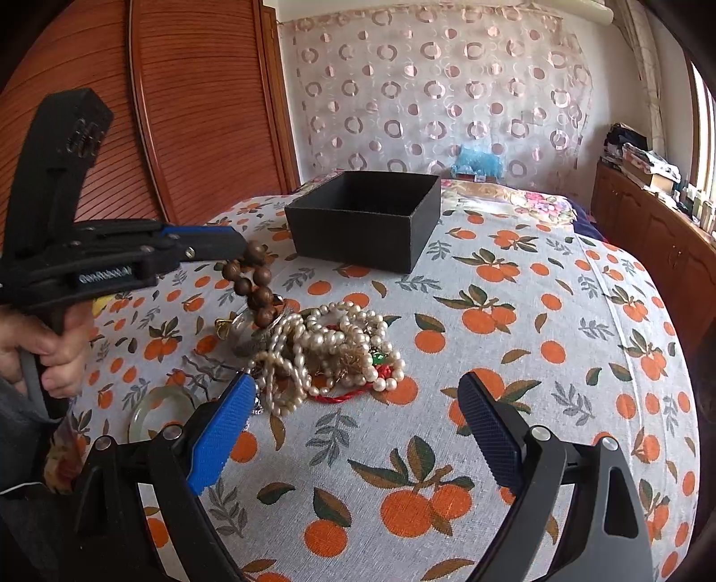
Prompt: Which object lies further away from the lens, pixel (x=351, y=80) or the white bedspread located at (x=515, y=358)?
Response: Pixel (x=351, y=80)

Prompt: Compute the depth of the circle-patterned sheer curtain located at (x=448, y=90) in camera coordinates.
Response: 1.4 meters

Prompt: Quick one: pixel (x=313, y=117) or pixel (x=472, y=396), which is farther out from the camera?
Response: Pixel (x=313, y=117)

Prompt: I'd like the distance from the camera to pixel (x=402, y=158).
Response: 1.9 meters

